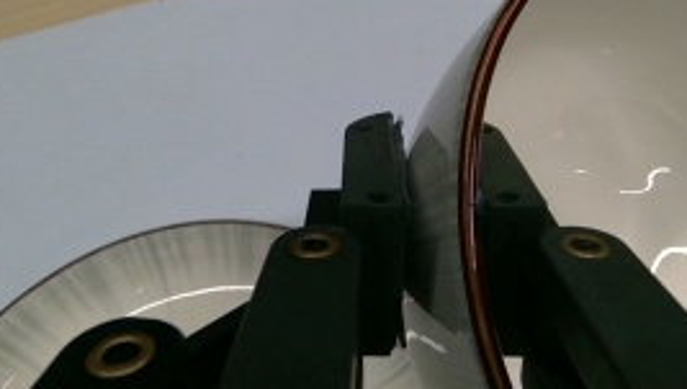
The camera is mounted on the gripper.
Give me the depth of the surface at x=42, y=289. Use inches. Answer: Somewhere near 8 in.
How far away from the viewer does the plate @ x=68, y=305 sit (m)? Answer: Roughly 0.21 m from the viewpoint.
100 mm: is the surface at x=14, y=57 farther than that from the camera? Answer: yes
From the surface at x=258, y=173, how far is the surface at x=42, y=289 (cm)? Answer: Roughly 10 cm.
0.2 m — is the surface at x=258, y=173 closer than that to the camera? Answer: no
